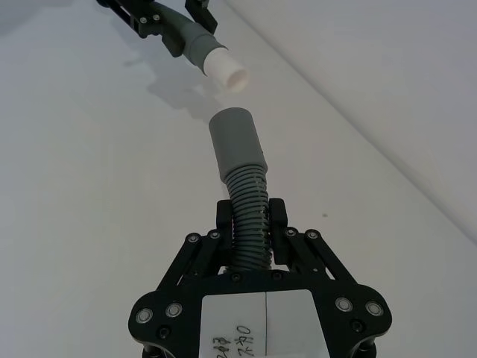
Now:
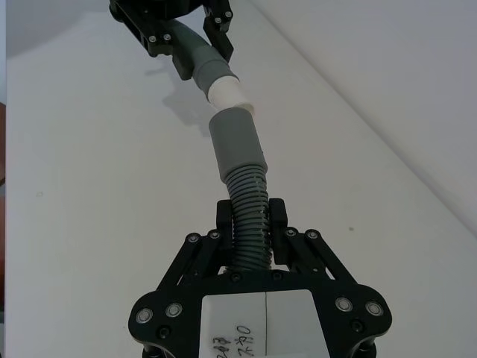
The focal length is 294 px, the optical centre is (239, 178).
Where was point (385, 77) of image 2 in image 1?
[350, 63]
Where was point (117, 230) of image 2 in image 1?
[78, 231]
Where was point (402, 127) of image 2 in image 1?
[368, 112]
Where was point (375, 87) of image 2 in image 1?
[340, 73]
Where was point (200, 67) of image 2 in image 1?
moved
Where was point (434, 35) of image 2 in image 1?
[392, 18]
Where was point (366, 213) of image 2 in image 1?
[336, 199]
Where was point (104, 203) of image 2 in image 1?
[63, 204]
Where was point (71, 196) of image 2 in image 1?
[27, 198]
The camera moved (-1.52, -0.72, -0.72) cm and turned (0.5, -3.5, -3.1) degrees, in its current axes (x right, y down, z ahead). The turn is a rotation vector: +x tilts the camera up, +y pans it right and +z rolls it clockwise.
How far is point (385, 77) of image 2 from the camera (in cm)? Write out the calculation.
Same point in image 1: (350, 63)
Lens distortion: small
Corrected for the turn = (350, 63) rotated by (-0.5, 3.5, 3.1) degrees = (377, 70)
Shift in x = 377 - 385 = -8 px, too small to triangulate
Depth by eye ~ 37.3 cm
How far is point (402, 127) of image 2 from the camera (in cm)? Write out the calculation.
Same point in image 1: (368, 112)
Lens distortion: small
Corrected for the turn = (368, 112) rotated by (-0.5, 3.5, 3.1) degrees = (393, 121)
Shift in x = 393 - 402 = -9 px, too small to triangulate
Depth by eye ~ 37.9 cm
